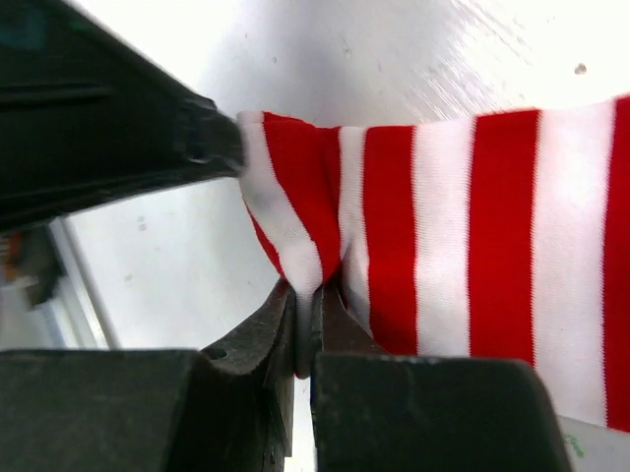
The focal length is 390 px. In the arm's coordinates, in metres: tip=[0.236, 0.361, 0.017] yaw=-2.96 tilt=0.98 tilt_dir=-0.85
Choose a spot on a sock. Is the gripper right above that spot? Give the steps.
Sock: at (472, 247)
Spot straight below the gripper: (321, 279)
Error right in the picture ≈ 0.060 m
Error up in the picture ≈ 0.018 m
Picture right, in the arm's axes = (cos(yaw), sin(yaw)) = (cos(-2.96), sin(-2.96)) = (-0.984, -0.181)
Picture up, in the arm's axes = (-sin(yaw), cos(yaw)) = (0.181, -0.984)
Move = error right · picture right + error up · picture up = 0.060 · (-0.984, -0.181) + 0.018 · (0.181, -0.984) = (-0.056, -0.029) m
Goal = tip + move = (0.236, 0.361) + (-0.056, -0.029) = (0.180, 0.332) m
Distance to move = √((-0.056)² + (-0.029)²) = 0.063 m
Lined up (within 0.02 m)? 0.063 ≥ 0.02, so no
